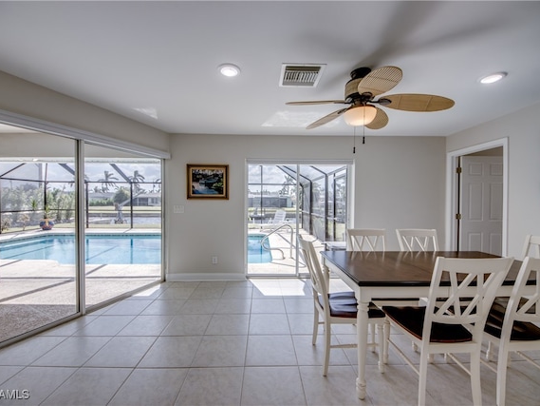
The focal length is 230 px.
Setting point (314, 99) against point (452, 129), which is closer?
point (314, 99)

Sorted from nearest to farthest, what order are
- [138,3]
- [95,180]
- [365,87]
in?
[138,3] → [365,87] → [95,180]

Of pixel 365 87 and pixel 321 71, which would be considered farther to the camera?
pixel 321 71

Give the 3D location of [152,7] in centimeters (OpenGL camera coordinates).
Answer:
(-66, 109, -127)

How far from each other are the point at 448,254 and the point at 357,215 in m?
1.61

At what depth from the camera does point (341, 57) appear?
1702 millimetres

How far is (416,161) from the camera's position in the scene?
383 centimetres

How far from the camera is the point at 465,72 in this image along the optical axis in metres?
1.93

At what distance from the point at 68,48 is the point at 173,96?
0.87m

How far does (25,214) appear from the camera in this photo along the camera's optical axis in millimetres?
2724

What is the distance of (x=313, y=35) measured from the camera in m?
1.49

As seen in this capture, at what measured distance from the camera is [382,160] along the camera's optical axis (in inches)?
151

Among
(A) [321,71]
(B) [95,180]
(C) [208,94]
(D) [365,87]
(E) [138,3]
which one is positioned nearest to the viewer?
(E) [138,3]

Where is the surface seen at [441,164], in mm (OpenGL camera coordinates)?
(2847, 629, -3824)

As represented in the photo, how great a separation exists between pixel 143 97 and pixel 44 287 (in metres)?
2.82

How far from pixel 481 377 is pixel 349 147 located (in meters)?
3.07

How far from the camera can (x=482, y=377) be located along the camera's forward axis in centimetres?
176

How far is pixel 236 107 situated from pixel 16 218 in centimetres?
299

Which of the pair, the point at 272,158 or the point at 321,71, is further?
the point at 272,158

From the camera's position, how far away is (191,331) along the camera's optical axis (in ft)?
7.62

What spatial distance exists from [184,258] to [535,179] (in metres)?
4.63

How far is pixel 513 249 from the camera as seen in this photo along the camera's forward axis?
276 cm

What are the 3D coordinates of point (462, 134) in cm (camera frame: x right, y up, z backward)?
(292, 104, -350)
